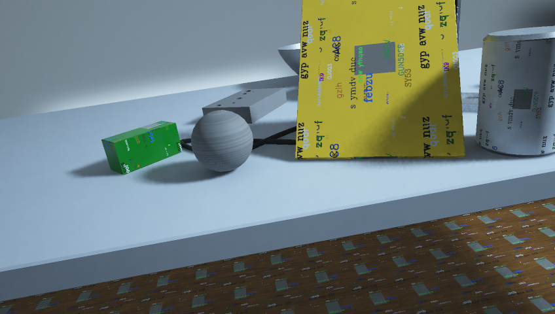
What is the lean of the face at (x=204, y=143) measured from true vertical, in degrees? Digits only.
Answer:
14
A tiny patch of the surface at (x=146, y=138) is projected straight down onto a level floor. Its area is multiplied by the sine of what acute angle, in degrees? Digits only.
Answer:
0
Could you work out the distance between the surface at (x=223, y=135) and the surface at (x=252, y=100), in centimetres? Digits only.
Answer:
26
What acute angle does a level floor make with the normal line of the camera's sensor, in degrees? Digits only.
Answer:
21
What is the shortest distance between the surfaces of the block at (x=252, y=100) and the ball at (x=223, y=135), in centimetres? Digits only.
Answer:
15
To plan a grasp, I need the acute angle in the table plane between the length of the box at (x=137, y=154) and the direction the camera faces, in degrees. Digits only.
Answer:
45
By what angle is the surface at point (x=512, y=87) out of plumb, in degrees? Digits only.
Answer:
0
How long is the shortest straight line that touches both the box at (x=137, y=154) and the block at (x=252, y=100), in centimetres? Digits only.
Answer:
12
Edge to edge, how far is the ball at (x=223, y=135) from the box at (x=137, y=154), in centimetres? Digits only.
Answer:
8
